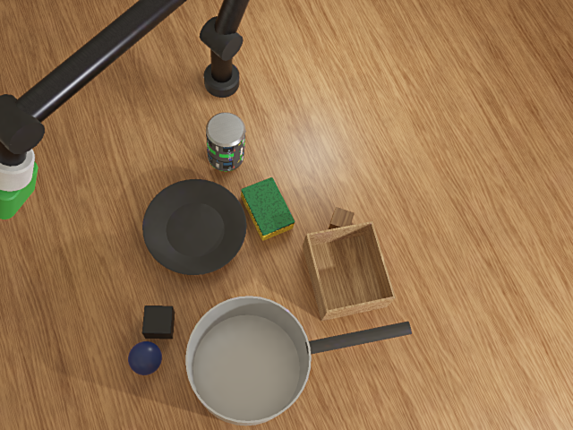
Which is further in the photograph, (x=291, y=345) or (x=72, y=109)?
(x=72, y=109)

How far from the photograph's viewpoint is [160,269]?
114.0 centimetres

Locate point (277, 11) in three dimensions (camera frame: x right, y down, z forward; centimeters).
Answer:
(-1.9, -46.2, 139.3)

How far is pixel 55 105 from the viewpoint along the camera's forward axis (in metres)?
0.859

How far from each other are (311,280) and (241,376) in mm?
219

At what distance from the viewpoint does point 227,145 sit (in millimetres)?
1130

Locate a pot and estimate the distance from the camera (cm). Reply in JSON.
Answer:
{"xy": [259, 357], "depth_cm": 109.1}

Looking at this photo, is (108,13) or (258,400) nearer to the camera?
(258,400)

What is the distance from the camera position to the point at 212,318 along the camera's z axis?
1.050 metres

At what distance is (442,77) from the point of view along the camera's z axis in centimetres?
136.4

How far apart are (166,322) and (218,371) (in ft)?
0.419

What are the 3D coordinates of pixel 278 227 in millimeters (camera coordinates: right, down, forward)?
(-14, 24, 1157)

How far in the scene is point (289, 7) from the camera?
1.400 metres

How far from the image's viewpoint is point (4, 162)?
885mm

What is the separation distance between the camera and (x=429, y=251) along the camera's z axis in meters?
1.203

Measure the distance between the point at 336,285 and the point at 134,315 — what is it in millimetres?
373

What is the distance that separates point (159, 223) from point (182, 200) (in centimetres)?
6.3

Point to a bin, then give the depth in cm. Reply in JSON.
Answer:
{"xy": [347, 270], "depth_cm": 116.9}

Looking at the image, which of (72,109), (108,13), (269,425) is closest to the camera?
(269,425)
